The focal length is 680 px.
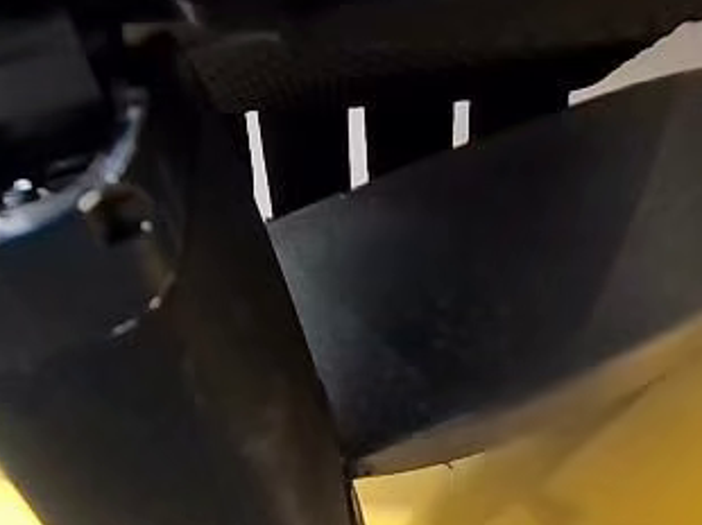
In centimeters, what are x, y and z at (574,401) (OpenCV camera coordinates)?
(2.9, 1.8, 8.6)

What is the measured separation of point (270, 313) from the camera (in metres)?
0.063

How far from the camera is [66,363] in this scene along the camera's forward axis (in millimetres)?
51

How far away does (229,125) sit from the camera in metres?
0.072

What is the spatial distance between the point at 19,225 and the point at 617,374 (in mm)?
72

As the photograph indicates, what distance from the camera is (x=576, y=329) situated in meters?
0.084

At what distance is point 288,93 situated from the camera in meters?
0.081

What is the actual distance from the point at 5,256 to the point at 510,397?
2.29 inches

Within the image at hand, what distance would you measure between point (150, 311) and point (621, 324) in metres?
0.059

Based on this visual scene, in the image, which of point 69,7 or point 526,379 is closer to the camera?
point 69,7

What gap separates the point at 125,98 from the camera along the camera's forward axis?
2.24 inches

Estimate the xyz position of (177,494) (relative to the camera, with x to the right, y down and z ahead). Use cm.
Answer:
(-1.5, 2.1, 5.8)

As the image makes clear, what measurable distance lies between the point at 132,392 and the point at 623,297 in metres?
0.060

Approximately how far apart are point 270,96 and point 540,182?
34 mm

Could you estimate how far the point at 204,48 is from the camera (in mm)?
64

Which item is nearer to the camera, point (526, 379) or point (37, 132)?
point (37, 132)

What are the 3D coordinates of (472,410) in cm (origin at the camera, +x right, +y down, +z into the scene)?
(1.5, 1.8, 8.2)

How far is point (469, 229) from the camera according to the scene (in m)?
0.086

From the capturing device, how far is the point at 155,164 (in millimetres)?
55

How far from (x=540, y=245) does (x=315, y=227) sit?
0.094ft
